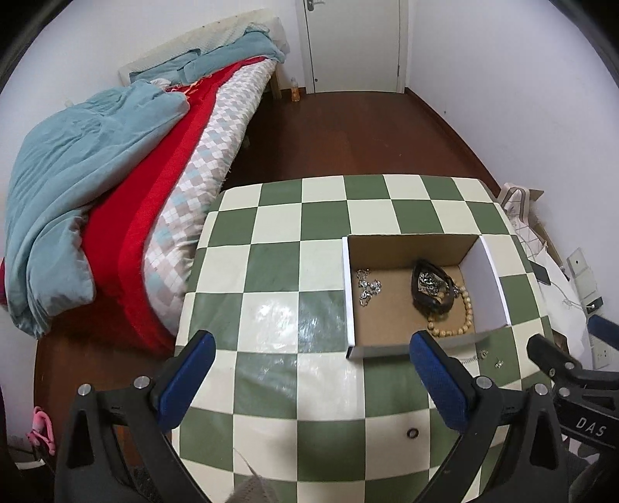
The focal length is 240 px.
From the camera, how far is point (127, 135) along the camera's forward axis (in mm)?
434

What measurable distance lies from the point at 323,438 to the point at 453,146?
1.657 meters

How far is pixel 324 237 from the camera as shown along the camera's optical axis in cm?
34.3

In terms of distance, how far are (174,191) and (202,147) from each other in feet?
0.593

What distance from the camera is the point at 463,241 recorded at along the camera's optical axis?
0.252 m

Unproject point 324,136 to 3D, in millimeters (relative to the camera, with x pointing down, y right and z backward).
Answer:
(-767, 74, -1301)

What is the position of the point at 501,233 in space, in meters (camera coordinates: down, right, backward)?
(-0.051, 0.336, -0.319)

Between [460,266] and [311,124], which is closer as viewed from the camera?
[460,266]

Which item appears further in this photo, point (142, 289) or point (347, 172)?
point (347, 172)

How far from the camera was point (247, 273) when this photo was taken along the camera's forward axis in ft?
1.057

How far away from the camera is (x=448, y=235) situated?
24.5cm

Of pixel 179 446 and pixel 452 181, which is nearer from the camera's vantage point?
pixel 179 446

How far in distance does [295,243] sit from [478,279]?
0.258 metres

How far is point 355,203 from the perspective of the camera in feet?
1.228

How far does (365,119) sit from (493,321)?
63.26 inches

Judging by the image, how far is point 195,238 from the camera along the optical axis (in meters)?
0.403

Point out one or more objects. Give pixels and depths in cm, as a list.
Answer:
- bed [116, 174]: 40.1 cm
- checkered tabletop [271, 271]: 32.1 cm

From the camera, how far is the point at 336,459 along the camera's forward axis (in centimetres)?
19.0
